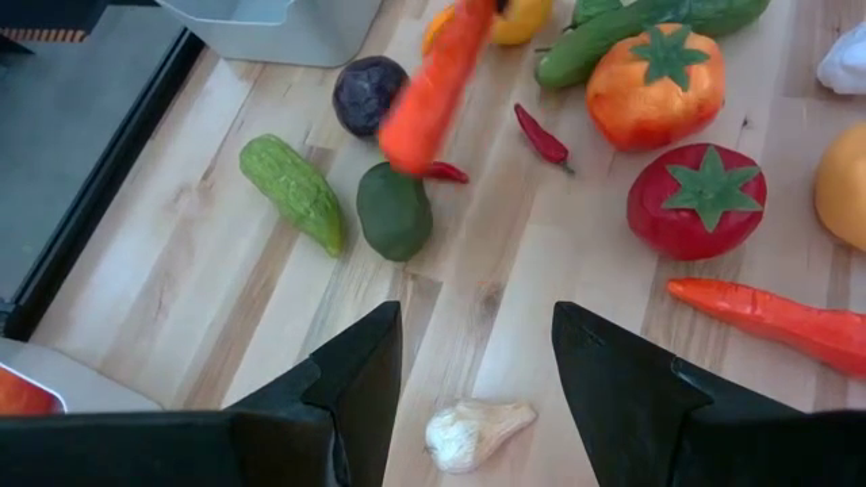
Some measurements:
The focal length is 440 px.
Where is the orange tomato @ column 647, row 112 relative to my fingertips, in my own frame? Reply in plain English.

I can touch the orange tomato @ column 647, row 112 with my fingertips by moving 11.7cm right, 4.2cm up and 18.0cm forward.

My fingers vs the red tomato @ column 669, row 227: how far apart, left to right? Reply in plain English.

With respect to the gripper tips, the lateral displacement of the red tomato @ column 669, row 227 is 11.6cm right.

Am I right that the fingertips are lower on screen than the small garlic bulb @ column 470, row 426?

No.

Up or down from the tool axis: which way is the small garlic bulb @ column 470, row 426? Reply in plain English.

For pointing at the small garlic bulb @ column 470, row 426, the required vertical shift in the gripper's own frame is down.

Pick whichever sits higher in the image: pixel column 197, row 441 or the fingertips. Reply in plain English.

In the image, the fingertips appear higher than pixel column 197, row 441.

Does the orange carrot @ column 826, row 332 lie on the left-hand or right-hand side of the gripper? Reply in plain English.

With respect to the fingers, the orange carrot @ column 826, row 332 is located on the right.

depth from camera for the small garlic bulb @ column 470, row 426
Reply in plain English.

Measured from the camera, the small garlic bulb @ column 470, row 426 is 24.2cm away.

